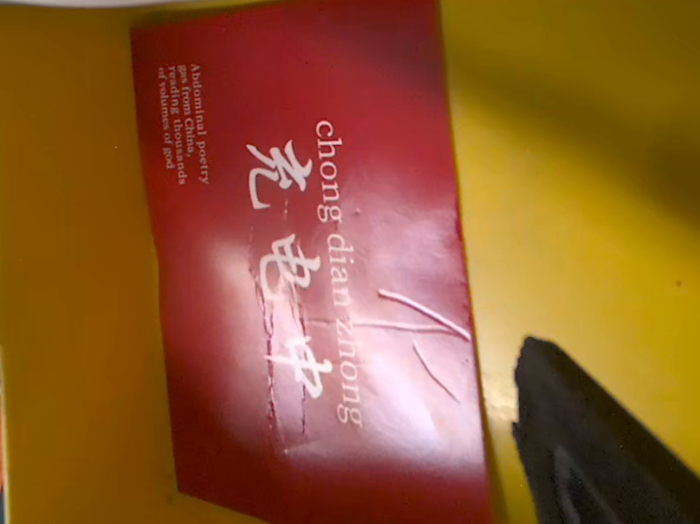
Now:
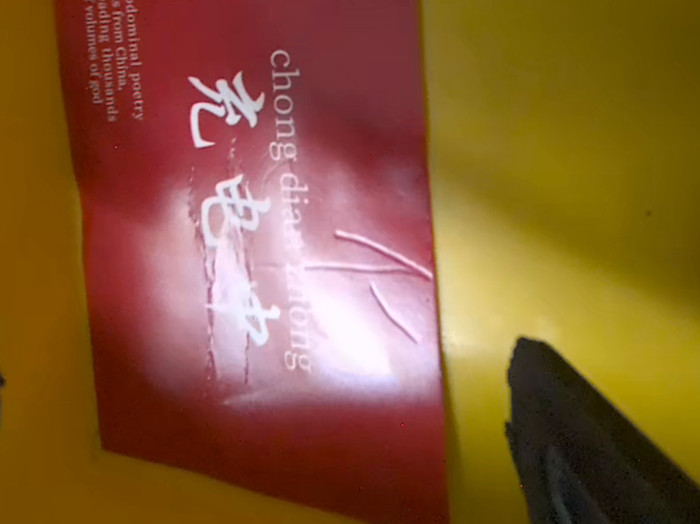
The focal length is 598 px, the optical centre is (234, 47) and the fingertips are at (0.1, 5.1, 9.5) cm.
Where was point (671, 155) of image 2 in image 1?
[694, 226]
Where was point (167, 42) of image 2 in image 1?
[227, 114]
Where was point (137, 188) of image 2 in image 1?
[205, 245]
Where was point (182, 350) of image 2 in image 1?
[246, 398]
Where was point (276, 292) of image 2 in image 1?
[328, 347]
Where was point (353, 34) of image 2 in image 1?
[379, 104]
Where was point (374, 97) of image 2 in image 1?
[409, 165]
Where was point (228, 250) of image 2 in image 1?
[284, 305]
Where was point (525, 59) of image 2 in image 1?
[539, 126]
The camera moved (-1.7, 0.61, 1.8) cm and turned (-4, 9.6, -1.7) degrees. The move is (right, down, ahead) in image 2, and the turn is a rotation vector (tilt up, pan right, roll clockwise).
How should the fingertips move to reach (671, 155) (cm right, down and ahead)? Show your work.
In image 1: (694, 226)
Lens distortion: small
Without the rotation = (694, 226) rotated by (4, -9.6, 1.7) degrees = (541, 176)
Disparity in x = 541 - 671 = -130 px
Pixels from centre = 541 - 234 = 307 px
Depth = (focal length * move right - pixels from centre * move ahead) / disparity = (598 * (-1.7) - 307 * 1.8) / (-130) = (-1016.6 - 552.6) / (-130) = -1569.2 / (-130) = 12.1 cm
Right of the camera ≈ 8.8 cm
Down from the camera ≈ 2.0 cm
Offset = (right, down, depth) - fingertips = (8.8, 2.0, 12.1) - (0.1, 5.1, 9.5) = (8.7, -3.1, 2.6) cm
Between the fingers? no
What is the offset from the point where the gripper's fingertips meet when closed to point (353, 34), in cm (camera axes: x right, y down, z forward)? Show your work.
In image 1: (379, 104)
Lens distortion: small
Without the rotation = (379, 104) rotated by (4, -9.6, 1.7) degrees = (275, 64)
Disparity in x = 275 - 353 = -78 px
Pixels from centre = 275 - 234 = 41 px
Depth = (focal length * move right - pixels from centre * move ahead) / disparity = (598 * (-1.7) - 41 * 1.8) / (-78) = (-1016.6 - 73.8) / (-78) = -1090.4 / (-78) = 14.0 cm
Right of the camera = (x - centre x) * depth / focal length = (353 - 234) * 14.0 / 598 = 2.8 cm
Down from the camera = (y - centre y) * depth / focal length = (34 - 47) * 14.0 / 598 = -0.3 cm
Offset = (right, down, depth) - fingertips = (2.8, -0.3, 14.0) - (0.1, 5.1, 9.5) = (2.7, -5.4, 4.5) cm
Between the fingers? no
